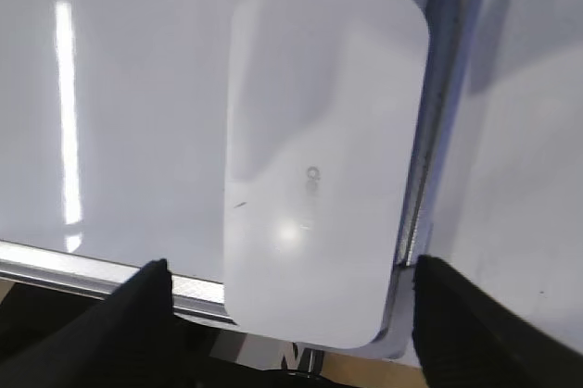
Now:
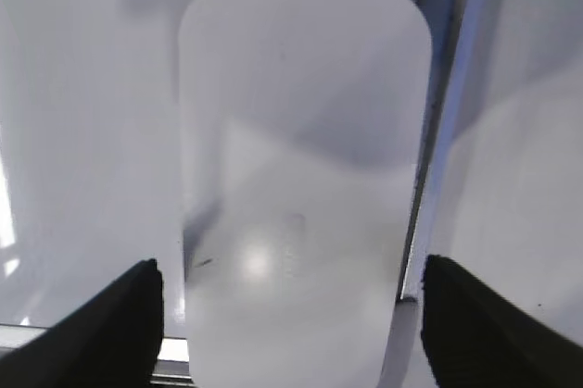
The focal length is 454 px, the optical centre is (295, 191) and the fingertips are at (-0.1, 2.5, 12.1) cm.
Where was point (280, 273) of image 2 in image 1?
[298, 223]
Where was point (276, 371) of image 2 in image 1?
[293, 309]
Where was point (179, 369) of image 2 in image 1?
[217, 309]
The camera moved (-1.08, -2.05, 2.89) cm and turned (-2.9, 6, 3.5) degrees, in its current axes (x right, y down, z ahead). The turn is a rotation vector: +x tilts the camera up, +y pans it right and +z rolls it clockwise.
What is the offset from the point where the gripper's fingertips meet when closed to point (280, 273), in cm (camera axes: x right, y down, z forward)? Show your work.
Same point in image 1: (298, 223)
Lens distortion: small
Corrected for the turn = (298, 223) rotated by (2.9, -6, -3.5) degrees = (252, 201)
Disparity in y = 201 - 273 = -72 px
Pixels from centre = 201 - 191 = 10 px
Depth = (focal length · move down - pixels from centre · move ahead) / disparity = (454 · (-2.05) - 10 · 2.89) / (-72) = (-930.7 - 28.9) / (-72) = -959.6 / (-72) = 13.3 cm
Right of the camera = (x - centre x) · depth / focal length = (280 - 295) · 13.3 / 454 = -0.4 cm
Down from the camera = (y - centre y) · depth / focal length = (273 - 191) · 13.3 / 454 = 2.4 cm
From the fingertips = (right, down, depth) - fingertips = (-0.4, 2.4, 13.3) - (-0.1, 2.5, 12.1) = (-0.3, -0.1, 1.2) cm
Between the fingers? maybe
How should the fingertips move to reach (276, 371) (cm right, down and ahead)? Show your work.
Same point in image 1: (293, 309)
Lens distortion: small
Corrected for the turn = (293, 309) rotated by (2.9, -6, -3.5) degrees = (252, 287)
Disparity in y = 287 - 371 = -84 px
Pixels from centre = 287 - 191 = 96 px
Depth = (focal length · move down - pixels from centre · move ahead) / disparity = (454 · (-2.05) - 96 · 2.89) / (-84) = (-930.7 - 277.44) / (-84) = -1208.14 / (-84) = 14.4 cm
Right of the camera = (x - centre x) · depth / focal length = (276 - 295) · 14.4 / 454 = -0.6 cm
Down from the camera = (y - centre y) · depth / focal length = (371 - 191) · 14.4 / 454 = 5.7 cm
From the fingertips = (right, down, depth) - fingertips = (-0.6, 5.7, 14.4) - (-0.1, 2.5, 12.1) = (-0.5, 3.2, 2.3) cm
Between the fingers? no
